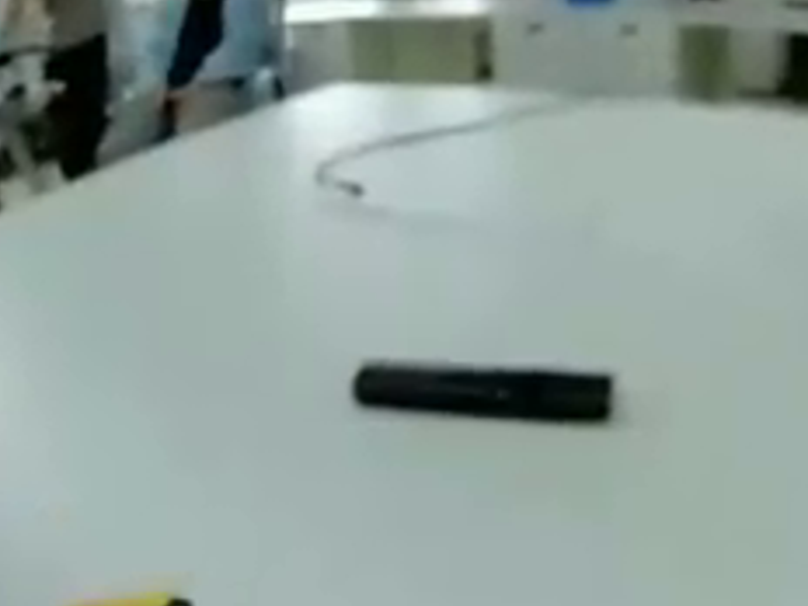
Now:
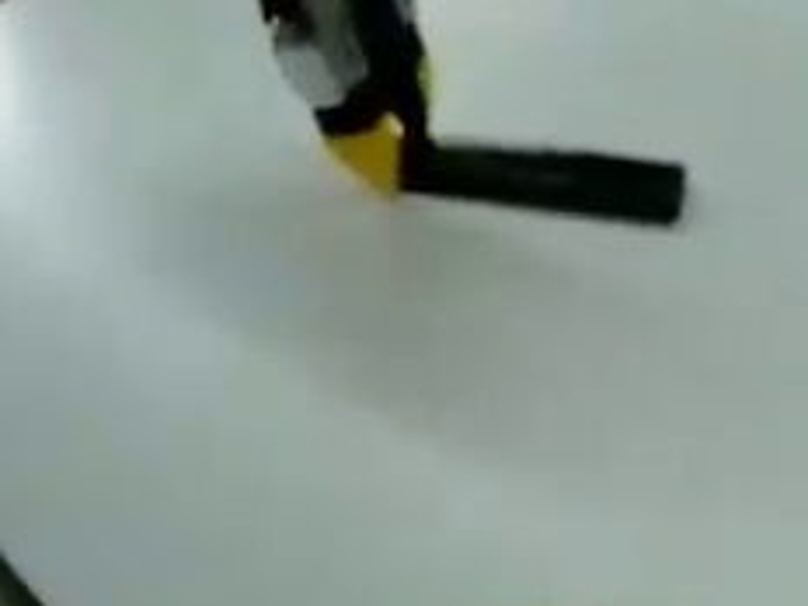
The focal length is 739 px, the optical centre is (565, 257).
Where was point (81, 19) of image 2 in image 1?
[35, 259]
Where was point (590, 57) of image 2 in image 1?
[515, 317]
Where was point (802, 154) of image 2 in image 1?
[716, 393]
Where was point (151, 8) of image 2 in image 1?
[107, 249]
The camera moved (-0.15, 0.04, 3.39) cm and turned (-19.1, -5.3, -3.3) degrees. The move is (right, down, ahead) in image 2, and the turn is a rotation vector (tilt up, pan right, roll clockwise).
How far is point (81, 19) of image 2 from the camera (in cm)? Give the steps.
Same point in image 1: (35, 259)
Lens distortion: too large to triangulate
Depth ≈ 57.9 cm
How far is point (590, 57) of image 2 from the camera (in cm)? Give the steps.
Same point in image 1: (515, 317)
Lens distortion: small
Without the rotation = (515, 317) rotated by (19.1, 5.3, 3.3) degrees = (587, 65)
Disparity in y = 65 - 57 = 8 px, too small to triangulate
Depth ≈ 45.3 cm
